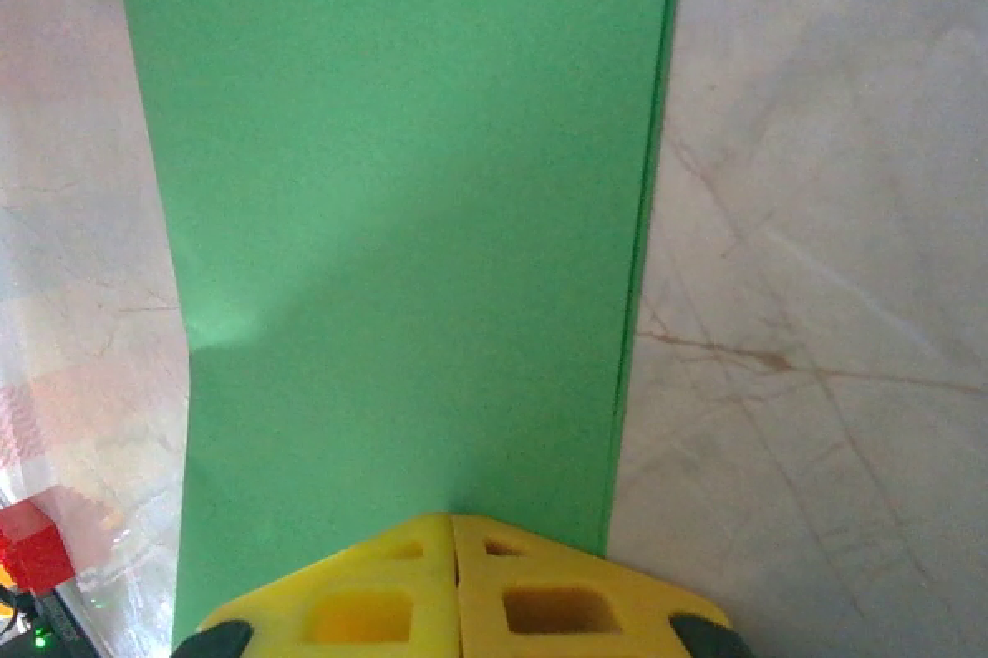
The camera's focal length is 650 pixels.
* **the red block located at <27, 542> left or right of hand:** Left.
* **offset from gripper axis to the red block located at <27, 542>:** 0.209 meters left, 0.169 meters down.
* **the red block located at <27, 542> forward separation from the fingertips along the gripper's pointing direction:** 0.161 meters.
